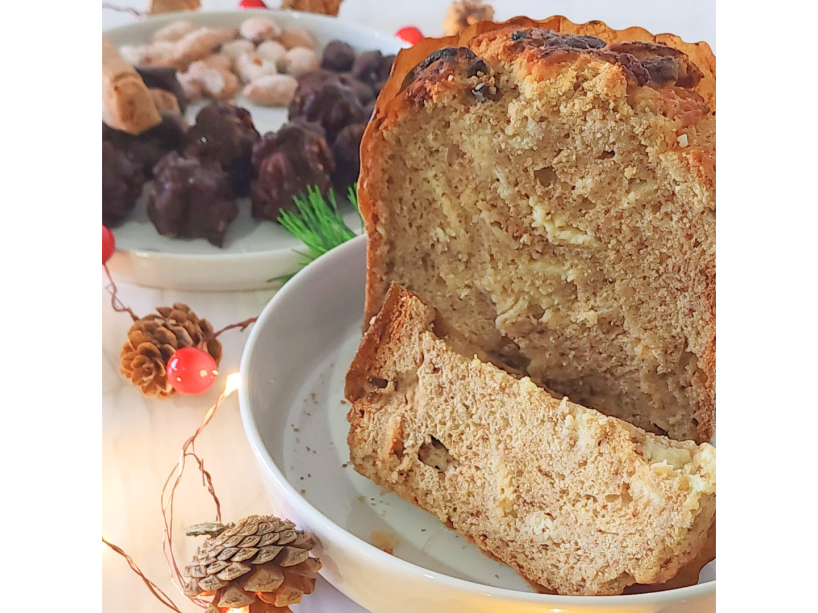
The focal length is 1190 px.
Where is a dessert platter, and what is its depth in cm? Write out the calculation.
Location: (222, 130)
Endpoints: (117, 272), (330, 17)
Size in the image = sqrt((330 - 117)**2 + (272 - 17)**2) = 332 px
True size ~ 15.7 cm
Distance from the camera = focal length * true size / size in the image = 1190 * 15.7 / 332 = 56.3 cm
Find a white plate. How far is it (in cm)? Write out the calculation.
Location: (245, 233)
Endpoints: (183, 287), (296, 12)
Size in the image = sqrt((296 - 183)**2 + (287 - 12)**2) = 297 px
True size ~ 13.2 cm
Distance from the camera = focal length * true size / size in the image = 1190 * 13.2 / 297 = 52.9 cm
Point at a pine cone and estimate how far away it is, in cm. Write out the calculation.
Location: (163, 345)
Endpoints: (126, 376), (198, 318)
Size in the image = sqrt((198 - 126)**2 + (376 - 318)**2) = 92 px
True size ~ 3.7 cm
Distance from the camera = focal length * true size / size in the image = 1190 * 3.7 / 92 = 47.9 cm
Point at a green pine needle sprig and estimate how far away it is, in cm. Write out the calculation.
Location: (317, 224)
Endpoints: (277, 280), (351, 185)
Size in the image = sqrt((351 - 277)**2 + (280 - 185)**2) = 120 px
True size ~ 5.3 cm
Distance from the camera = focal length * true size / size in the image = 1190 * 5.3 / 120 = 52.6 cm
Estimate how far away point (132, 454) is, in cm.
44.8
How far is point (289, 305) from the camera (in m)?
0.458
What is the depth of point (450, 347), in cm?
40.2
